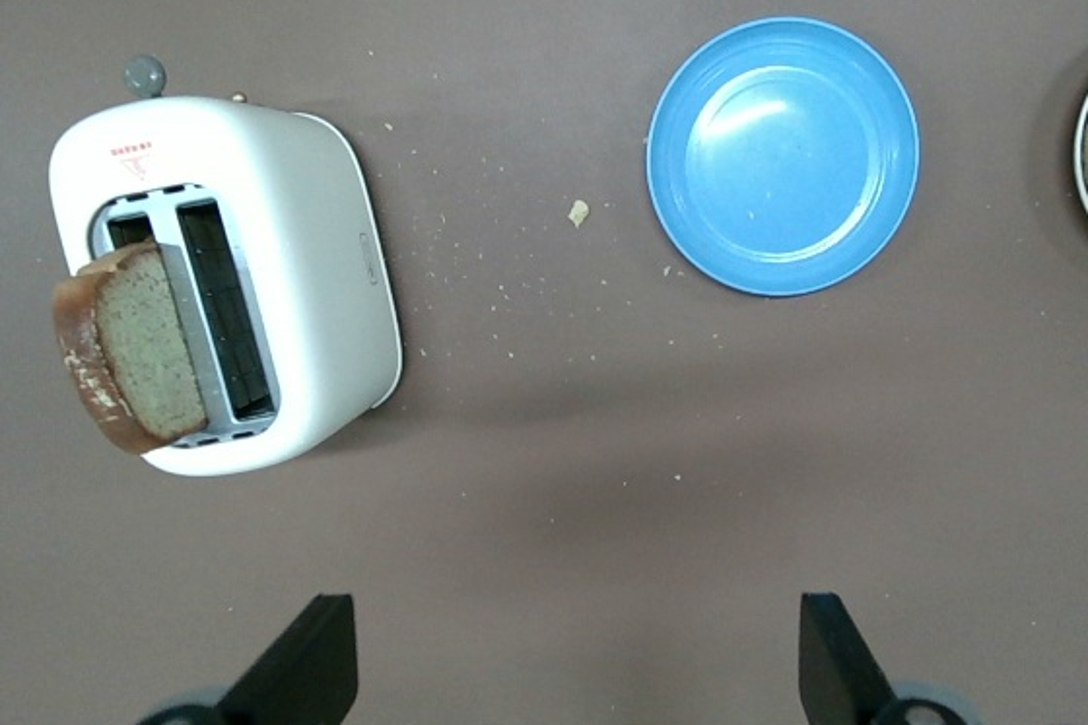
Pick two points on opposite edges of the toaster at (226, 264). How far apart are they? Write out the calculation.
Physical size ~ 21.7 cm
Opposite edges: (182, 95), (278, 461)
Apparent size = sqrt((278 - 182)**2 + (461 - 95)**2) = 378 px
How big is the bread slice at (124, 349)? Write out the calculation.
Physical size ~ 10.2 cm
Opposite edges: (99, 259), (152, 448)
Apparent size = sqrt((152 - 99)**2 + (448 - 259)**2) = 196 px
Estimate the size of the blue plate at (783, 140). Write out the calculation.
Physical size ~ 20.0 cm
Opposite edges: (782, 18), (782, 294)
Apparent size = 294 - 18 = 276 px
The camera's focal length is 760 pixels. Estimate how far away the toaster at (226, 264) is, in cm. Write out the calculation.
Depth = focal length * physical size / apparent size = 760 * 21.7 / 378 = 43.6 cm
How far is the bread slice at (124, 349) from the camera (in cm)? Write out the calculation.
Depth = focal length * physical size / apparent size = 760 * 10.2 / 196 = 39.6 cm
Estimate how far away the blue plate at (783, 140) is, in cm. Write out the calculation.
Depth = focal length * physical size / apparent size = 760 * 20.0 / 276 = 55.1 cm
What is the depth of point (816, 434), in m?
0.608
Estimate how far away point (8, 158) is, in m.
0.583
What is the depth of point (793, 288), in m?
0.573
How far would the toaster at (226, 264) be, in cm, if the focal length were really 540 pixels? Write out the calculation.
Depth = focal length * physical size / apparent size = 540 * 21.7 / 378 = 31.0 cm
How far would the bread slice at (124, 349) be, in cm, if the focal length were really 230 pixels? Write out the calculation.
Depth = focal length * physical size / apparent size = 230 * 10.2 / 196 = 12.0 cm
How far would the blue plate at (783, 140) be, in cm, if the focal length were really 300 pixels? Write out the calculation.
Depth = focal length * physical size / apparent size = 300 * 20.0 / 276 = 21.7 cm
